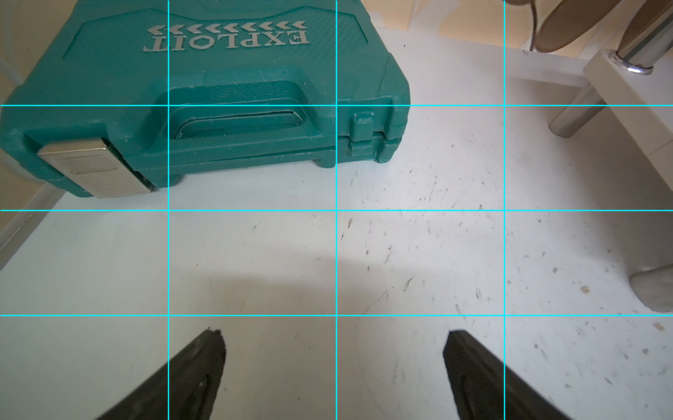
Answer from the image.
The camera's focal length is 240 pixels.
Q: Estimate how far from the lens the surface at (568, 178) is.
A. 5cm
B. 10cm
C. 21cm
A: C.
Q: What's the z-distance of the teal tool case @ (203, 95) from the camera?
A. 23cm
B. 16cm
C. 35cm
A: B.
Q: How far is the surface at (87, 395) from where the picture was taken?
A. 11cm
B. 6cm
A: A.
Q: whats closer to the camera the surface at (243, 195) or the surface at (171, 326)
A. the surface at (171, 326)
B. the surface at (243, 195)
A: A.
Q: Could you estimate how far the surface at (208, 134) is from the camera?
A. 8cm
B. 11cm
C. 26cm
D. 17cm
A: D.
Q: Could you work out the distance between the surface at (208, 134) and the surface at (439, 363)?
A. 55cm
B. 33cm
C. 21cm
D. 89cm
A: C.
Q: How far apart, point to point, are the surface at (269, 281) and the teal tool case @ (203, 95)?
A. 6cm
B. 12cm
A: B.
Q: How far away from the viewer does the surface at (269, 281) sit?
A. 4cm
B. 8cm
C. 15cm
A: C.
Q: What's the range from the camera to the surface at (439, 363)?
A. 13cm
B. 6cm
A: A.
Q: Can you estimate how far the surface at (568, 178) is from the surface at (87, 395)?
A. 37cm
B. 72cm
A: A.
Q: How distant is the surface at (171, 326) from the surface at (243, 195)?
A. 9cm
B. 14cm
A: A.
